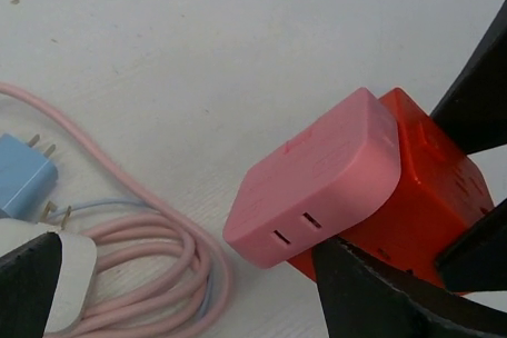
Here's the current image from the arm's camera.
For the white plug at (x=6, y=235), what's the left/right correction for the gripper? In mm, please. left: 106 millimetres
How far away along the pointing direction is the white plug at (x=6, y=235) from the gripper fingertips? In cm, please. 5.1 centimetres
